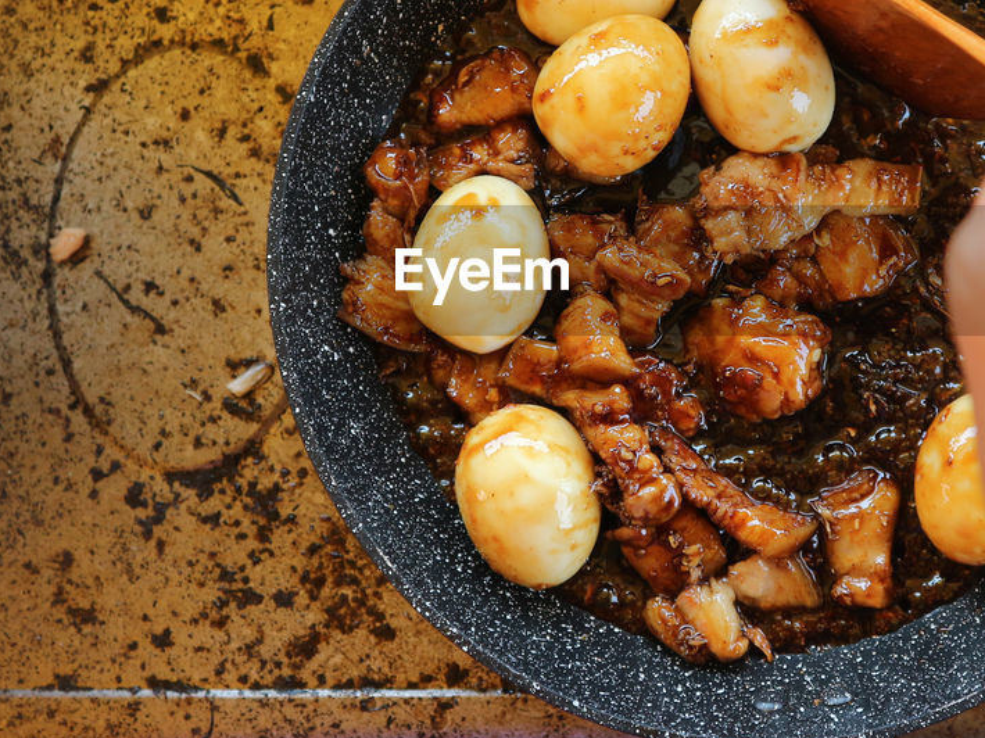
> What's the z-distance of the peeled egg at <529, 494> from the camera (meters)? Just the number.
0.355
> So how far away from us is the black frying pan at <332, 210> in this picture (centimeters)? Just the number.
38.9
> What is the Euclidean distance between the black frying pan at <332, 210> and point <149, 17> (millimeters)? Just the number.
102
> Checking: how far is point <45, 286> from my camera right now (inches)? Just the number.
16.5
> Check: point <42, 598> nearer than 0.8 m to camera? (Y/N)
Y
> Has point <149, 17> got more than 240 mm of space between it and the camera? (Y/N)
Y
